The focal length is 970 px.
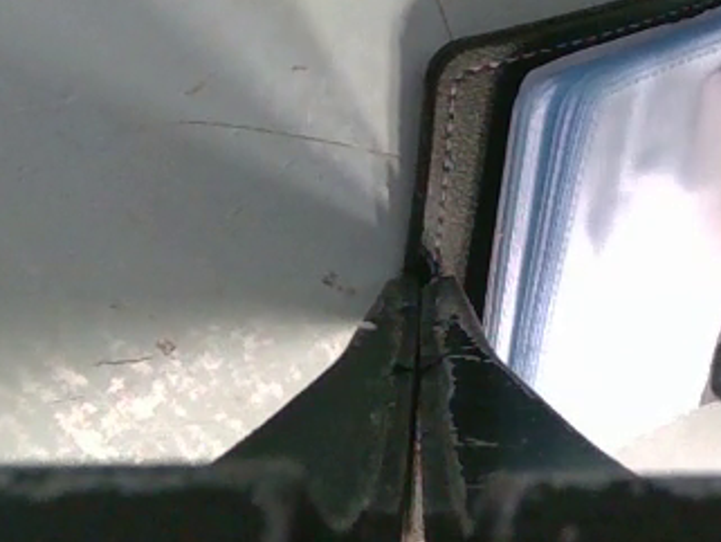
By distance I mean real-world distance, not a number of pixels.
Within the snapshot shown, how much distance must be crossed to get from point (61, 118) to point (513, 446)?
0.059m

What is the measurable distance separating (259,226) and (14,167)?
0.110 feet

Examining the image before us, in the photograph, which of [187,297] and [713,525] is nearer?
[713,525]

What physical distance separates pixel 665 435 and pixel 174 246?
6.00 inches

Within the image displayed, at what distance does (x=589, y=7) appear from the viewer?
14.0cm

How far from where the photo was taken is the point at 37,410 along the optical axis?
0.126 metres

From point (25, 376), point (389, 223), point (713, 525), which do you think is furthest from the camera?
point (389, 223)

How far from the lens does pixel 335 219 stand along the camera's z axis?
13.5 cm

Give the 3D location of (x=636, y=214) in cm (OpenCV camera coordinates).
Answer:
(4.5, -0.9, 15.6)

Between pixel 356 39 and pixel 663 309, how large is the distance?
0.281 ft

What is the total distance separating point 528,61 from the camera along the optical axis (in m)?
0.130

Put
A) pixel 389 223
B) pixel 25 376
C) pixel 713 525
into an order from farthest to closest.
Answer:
pixel 389 223 → pixel 25 376 → pixel 713 525

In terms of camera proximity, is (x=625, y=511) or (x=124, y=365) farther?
(x=124, y=365)

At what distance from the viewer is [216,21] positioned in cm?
10.8

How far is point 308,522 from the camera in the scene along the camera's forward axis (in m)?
0.041

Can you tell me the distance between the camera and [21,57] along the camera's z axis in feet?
0.324

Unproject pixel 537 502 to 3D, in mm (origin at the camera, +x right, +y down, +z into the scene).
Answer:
(6, 8, 34)

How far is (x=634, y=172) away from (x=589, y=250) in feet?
0.047

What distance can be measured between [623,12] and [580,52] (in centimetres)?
1.1

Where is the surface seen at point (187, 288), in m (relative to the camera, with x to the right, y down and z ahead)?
(-0.022, 0.002, 0.128)

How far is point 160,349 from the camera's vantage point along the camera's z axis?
13.2cm

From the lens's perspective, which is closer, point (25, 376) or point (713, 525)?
point (713, 525)

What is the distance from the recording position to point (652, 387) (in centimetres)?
18.7
